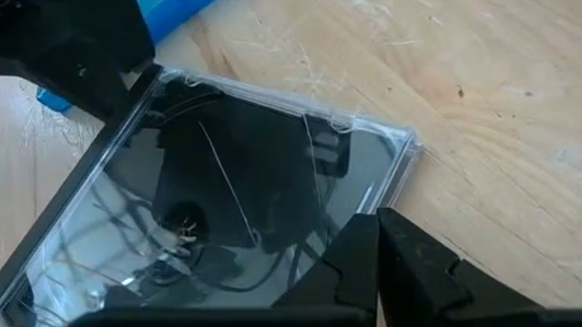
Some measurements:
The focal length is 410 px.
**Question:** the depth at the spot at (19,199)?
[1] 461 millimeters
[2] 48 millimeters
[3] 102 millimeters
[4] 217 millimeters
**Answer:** [4]

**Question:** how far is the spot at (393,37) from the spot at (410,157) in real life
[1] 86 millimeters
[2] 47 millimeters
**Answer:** [2]

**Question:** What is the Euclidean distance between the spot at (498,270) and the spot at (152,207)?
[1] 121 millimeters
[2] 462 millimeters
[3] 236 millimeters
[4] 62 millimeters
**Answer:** [1]

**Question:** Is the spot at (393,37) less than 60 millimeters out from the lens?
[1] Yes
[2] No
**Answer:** [2]

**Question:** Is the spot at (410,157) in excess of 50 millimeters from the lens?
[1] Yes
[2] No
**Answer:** [1]

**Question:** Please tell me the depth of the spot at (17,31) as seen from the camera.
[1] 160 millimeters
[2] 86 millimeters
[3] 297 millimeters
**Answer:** [1]

